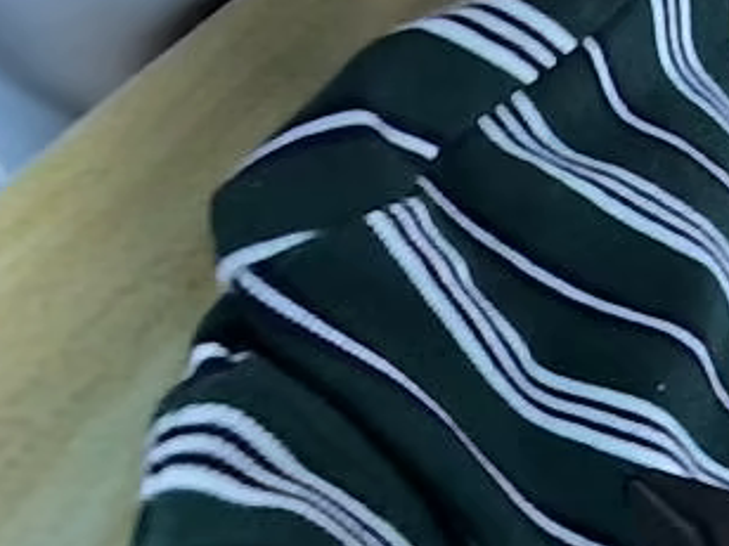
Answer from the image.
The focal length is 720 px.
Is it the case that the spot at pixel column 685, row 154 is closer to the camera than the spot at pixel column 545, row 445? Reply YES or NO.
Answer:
NO
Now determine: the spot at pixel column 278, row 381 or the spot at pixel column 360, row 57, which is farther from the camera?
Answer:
the spot at pixel column 360, row 57
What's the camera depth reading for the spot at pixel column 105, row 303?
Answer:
10.3 centimeters
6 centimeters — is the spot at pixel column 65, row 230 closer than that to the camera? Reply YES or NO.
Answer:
NO
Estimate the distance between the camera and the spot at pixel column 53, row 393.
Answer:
9.4 centimeters
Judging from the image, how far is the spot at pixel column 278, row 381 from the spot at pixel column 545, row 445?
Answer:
3.8 centimeters
